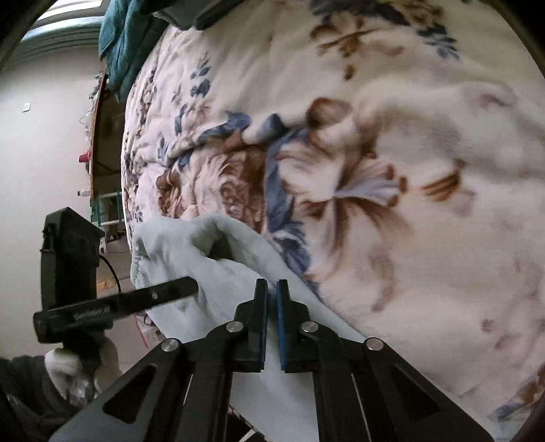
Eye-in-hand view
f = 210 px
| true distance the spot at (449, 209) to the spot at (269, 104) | 148 millimetres |
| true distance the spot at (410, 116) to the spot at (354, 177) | 51 millimetres |
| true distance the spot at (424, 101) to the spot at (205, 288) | 203 millimetres |
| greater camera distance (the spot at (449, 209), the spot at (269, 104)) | the spot at (269, 104) |
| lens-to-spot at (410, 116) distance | 82 millimetres |
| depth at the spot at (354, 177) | 114 millimetres |
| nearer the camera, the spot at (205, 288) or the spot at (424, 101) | the spot at (424, 101) |
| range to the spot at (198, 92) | 216 millimetres |
